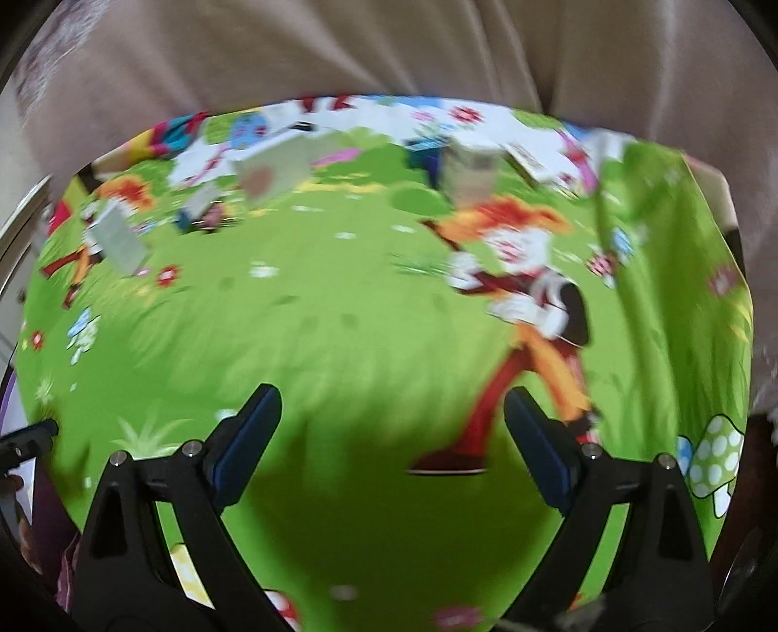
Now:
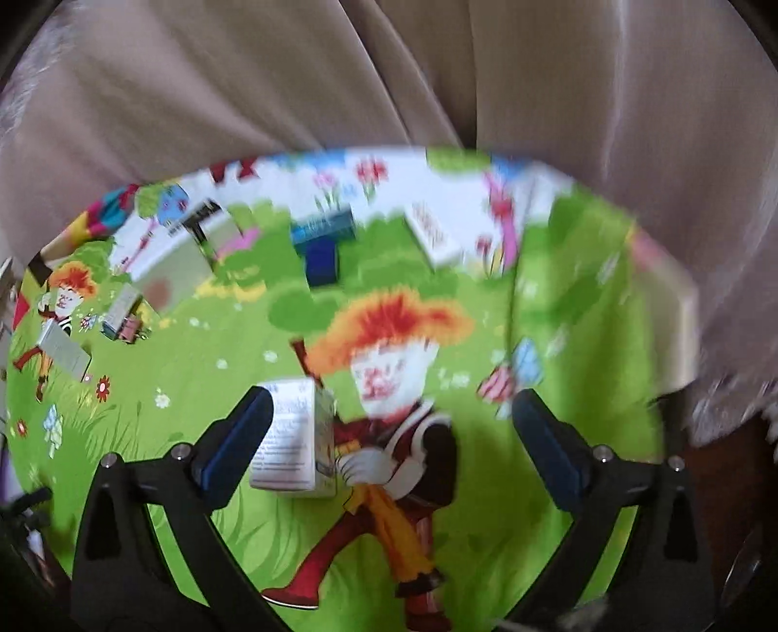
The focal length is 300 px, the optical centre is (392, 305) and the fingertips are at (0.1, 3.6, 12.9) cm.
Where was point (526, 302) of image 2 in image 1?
[614, 208]
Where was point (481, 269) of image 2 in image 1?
[569, 191]
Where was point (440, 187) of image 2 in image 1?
[528, 134]
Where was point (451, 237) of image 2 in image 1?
[543, 168]
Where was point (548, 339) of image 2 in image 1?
[634, 234]
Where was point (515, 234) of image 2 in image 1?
[592, 171]
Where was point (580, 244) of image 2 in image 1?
[650, 169]
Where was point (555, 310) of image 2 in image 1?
[636, 215]
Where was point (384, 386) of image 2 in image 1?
[517, 253]
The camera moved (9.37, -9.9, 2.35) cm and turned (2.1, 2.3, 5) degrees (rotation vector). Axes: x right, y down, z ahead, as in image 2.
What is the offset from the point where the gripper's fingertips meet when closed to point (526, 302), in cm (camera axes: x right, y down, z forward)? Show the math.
In image 1: (614, 208)
Lens distortion: too large to triangulate
Depth by eye ≈ 20.2 cm
Right of the camera ≈ 9.7 cm
Down from the camera ≈ -0.2 cm
Offset = (right, down, depth) − fingertips = (9.7, -0.2, 20.2) − (0.1, 3.6, 12.9) = (9.6, -3.8, 7.3) cm
Between the fingers? no
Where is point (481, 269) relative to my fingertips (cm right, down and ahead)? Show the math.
In image 1: (569, 191)
Lens distortion: too large to triangulate
Depth by eye ≈ 26.5 cm
Right of the camera ≈ 8.1 cm
Down from the camera ≈ -3.3 cm
Offset = (right, down, depth) − fingertips = (8.1, -3.3, 26.5) − (0.1, 3.6, 12.9) = (8.0, -6.9, 13.6) cm
Between the fingers? no
